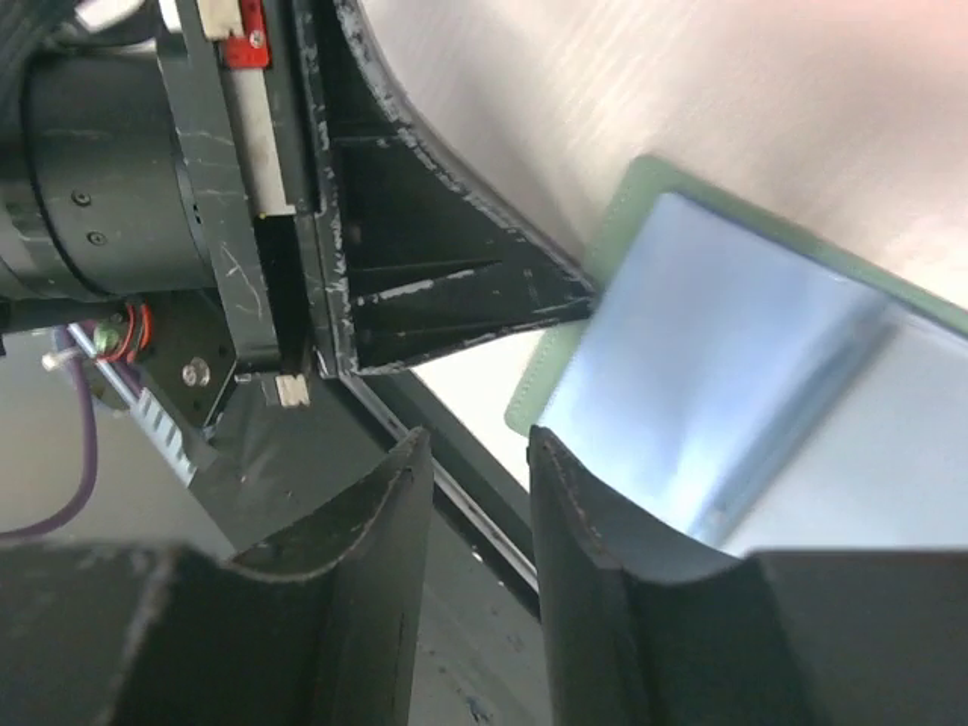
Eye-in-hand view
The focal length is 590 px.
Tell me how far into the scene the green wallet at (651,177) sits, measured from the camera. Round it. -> About 18cm.
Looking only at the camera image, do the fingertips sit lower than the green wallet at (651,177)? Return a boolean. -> True.
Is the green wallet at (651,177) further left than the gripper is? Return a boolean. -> False
